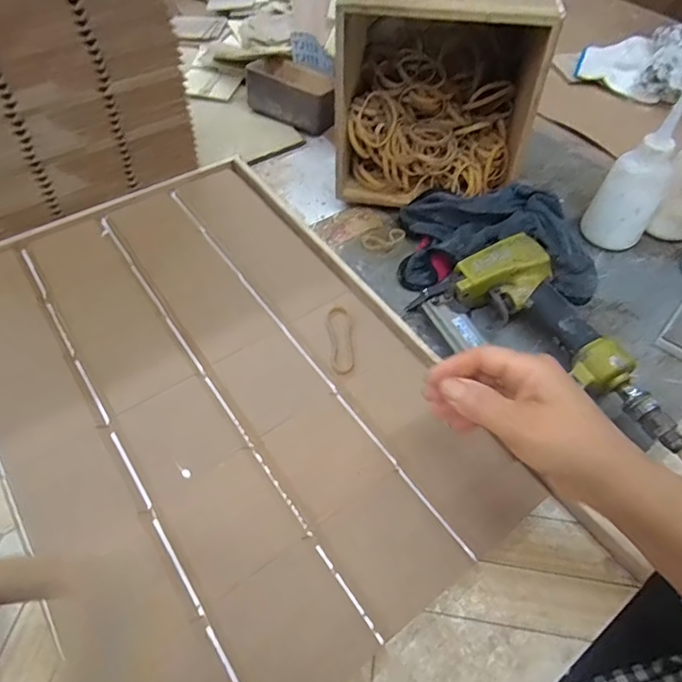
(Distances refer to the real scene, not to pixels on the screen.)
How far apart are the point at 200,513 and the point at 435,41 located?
548 millimetres

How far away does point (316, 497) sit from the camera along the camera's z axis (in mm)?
373

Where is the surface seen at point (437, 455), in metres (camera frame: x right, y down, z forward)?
(0.078, 0.092, 0.387)

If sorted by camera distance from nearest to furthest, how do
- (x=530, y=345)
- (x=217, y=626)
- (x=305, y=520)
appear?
(x=217, y=626), (x=305, y=520), (x=530, y=345)

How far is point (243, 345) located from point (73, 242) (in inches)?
9.44

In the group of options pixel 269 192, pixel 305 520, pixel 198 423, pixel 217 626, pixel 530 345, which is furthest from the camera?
pixel 269 192

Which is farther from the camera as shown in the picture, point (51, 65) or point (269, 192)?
point (269, 192)

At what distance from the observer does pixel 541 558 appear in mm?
356

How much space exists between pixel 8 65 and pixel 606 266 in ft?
2.001

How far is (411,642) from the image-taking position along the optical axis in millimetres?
321

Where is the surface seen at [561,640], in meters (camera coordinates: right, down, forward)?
(0.147, 0.199, 0.322)

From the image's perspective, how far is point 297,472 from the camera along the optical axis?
0.386m

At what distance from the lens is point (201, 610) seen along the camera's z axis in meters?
0.328

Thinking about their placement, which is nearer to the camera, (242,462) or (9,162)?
(242,462)

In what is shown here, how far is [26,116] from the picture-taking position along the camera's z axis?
0.456 m

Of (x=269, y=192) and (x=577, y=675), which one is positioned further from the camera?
(x=269, y=192)

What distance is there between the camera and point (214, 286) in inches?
19.84

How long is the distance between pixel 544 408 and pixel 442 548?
0.146m

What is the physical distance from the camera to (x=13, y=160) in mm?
475

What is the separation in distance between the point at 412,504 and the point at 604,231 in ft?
1.234

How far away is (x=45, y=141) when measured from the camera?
1.577 ft

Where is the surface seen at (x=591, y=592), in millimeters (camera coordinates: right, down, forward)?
(176, 177, 341)

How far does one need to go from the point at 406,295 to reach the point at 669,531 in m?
0.301
